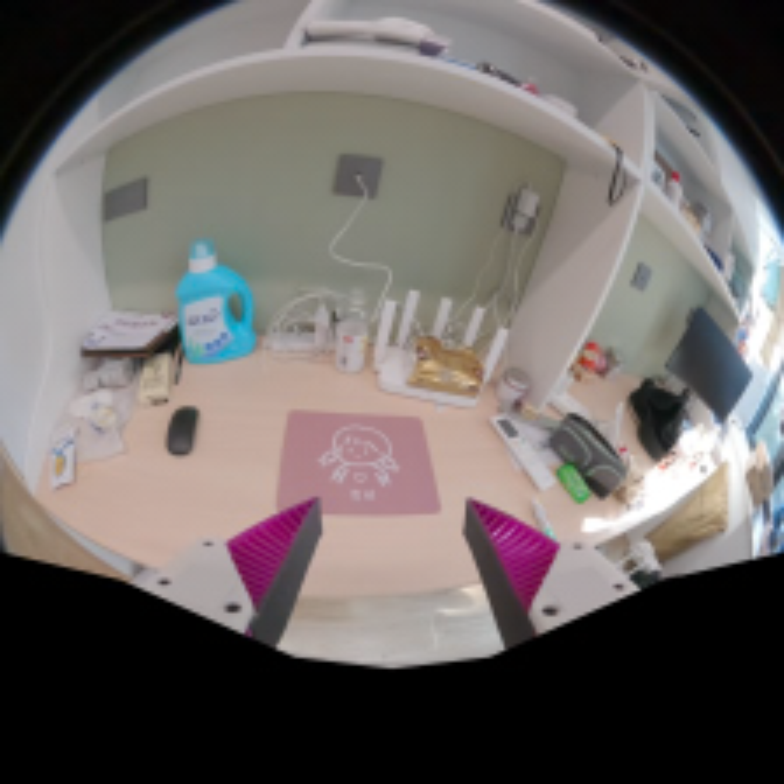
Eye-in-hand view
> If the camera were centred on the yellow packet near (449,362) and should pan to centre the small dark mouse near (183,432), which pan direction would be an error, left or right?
Right
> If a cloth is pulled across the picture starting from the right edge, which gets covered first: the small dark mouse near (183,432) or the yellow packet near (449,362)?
The yellow packet
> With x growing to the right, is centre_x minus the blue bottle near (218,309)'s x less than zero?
No
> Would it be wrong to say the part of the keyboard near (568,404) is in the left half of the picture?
Yes
